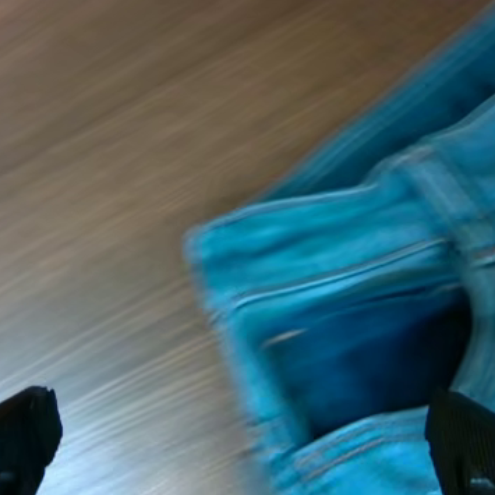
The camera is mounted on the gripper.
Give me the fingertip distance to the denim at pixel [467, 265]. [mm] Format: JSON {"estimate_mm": 102}
